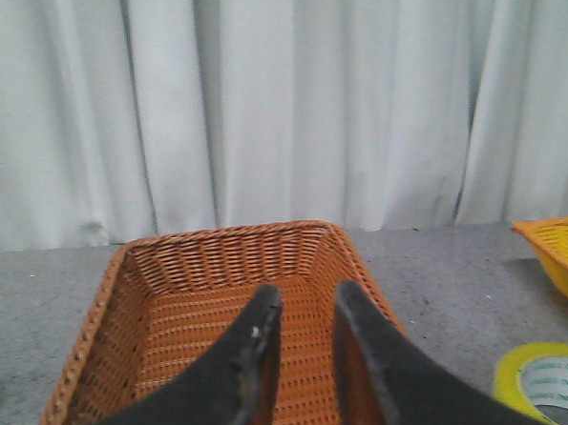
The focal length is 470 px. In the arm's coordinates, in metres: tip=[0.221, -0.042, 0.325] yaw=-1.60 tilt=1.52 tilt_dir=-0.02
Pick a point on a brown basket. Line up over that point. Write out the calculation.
Brown basket: pixel (182, 282)
Spot straight below the gripper: below the image
Offset right in the image ≈ -0.124 m
Offset up in the image ≈ 0.347 m
Image right, in the arm's axes = (cos(yaw), sin(yaw)) = (cos(-1.60), sin(-1.60)) = (-0.029, -1.000)
Image up, in the arm's axes = (-sin(yaw), cos(yaw)) = (1.000, -0.029)
Move = offset right × image right + offset up × image up = -0.124 × (-0.029, -1.000) + 0.347 × (1.000, -0.029) = (0.351, 0.114) m
Target = tip + move = (0.221, -0.042) + (0.351, 0.114) = (0.572, 0.072) m
Length of the move = √(0.351² + 0.114²) = 0.369 m
Already lined up (within 0.02 m)? 0.369 ≥ 0.02, so no
